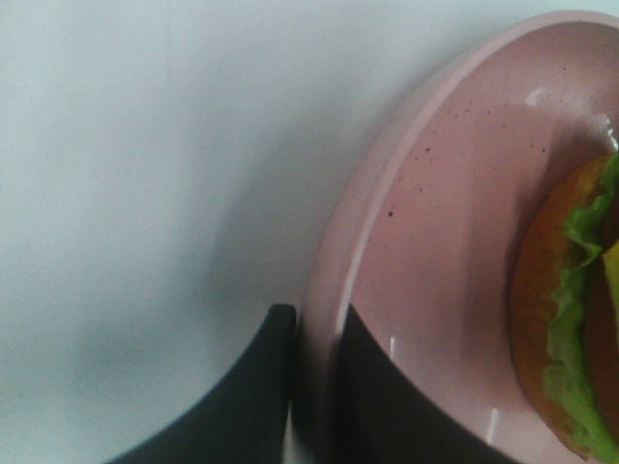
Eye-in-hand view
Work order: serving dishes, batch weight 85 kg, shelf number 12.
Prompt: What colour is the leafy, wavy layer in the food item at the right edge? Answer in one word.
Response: Green

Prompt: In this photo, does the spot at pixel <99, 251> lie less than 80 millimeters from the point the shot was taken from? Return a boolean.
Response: False

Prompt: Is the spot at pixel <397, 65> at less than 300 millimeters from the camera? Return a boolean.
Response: True

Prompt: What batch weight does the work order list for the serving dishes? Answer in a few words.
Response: 85 kg

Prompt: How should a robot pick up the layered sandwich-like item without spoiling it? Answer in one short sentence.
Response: Grip it gently around its sides and keep it level so the layers stay together.

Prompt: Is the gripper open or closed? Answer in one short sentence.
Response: The gripper looks closed, with its dark tips close together at the rim of the dish.

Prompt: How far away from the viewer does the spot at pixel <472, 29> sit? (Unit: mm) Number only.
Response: 163

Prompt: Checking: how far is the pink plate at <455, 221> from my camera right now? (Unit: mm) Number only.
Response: 151

